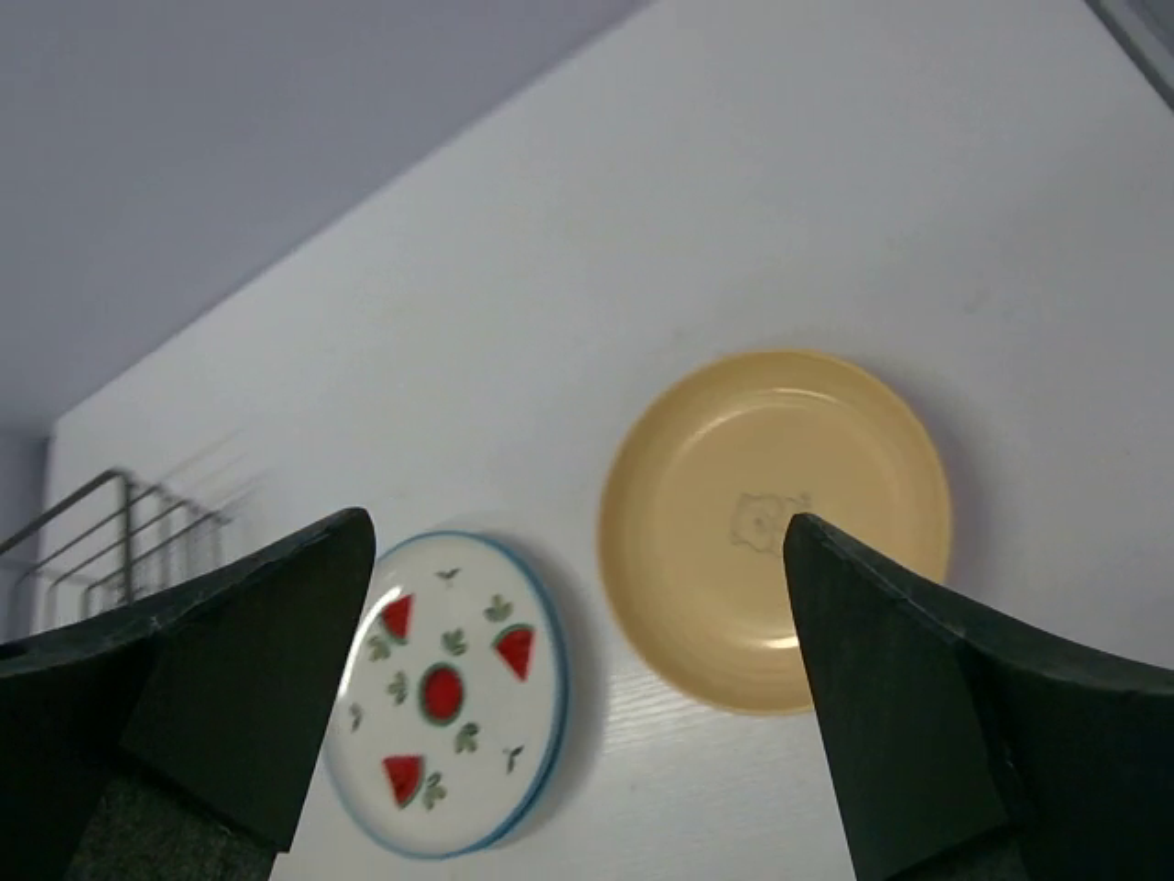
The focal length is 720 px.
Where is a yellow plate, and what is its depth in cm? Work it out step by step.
Pixel: (767, 435)
Opposite edges: (635, 647), (896, 397)
Apparent span = sqrt((896 - 635)^2 + (647 - 397)^2) = 361 px
Real span: about 20.0 cm
Depth = focal length * real span / apparent span = 720 * 20.0 / 361 = 39.9 cm
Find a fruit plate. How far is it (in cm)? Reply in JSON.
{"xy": [450, 707], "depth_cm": 48.4}
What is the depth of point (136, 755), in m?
0.08
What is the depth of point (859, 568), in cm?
10.8
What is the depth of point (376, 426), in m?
0.61
